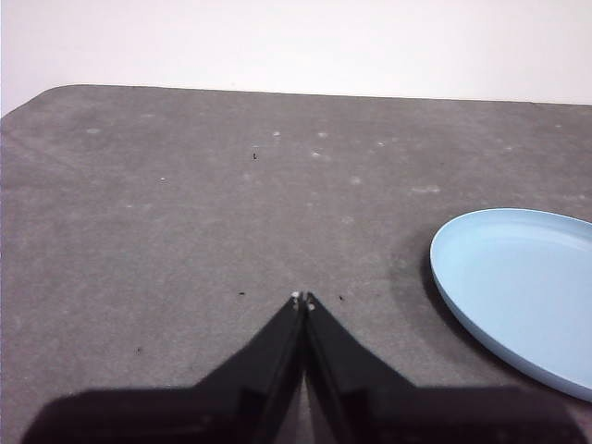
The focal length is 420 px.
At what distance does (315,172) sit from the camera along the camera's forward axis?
49.5cm

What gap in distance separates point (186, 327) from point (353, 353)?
214 mm

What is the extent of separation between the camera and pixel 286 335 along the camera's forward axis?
0.329ft

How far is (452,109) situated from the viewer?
735 mm

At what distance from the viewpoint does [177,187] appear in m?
0.444

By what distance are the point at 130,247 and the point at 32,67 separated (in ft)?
1.832

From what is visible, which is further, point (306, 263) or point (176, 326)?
point (306, 263)

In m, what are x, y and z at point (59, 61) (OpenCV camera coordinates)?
(-0.411, -0.273, 0.712)

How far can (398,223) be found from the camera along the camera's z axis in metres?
0.412

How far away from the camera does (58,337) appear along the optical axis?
268 millimetres

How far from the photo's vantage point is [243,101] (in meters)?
0.704

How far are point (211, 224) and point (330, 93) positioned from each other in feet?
1.554

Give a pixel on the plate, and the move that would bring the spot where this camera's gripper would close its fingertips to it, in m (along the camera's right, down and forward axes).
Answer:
(518, 288), offset (0.168, 0.024, 0.197)

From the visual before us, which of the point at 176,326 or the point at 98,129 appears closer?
the point at 176,326

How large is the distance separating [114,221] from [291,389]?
1.080 feet

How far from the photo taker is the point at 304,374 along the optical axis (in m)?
0.119

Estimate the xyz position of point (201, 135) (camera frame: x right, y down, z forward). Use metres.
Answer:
(-0.138, -0.119, 0.570)

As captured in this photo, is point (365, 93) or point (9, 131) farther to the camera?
point (365, 93)
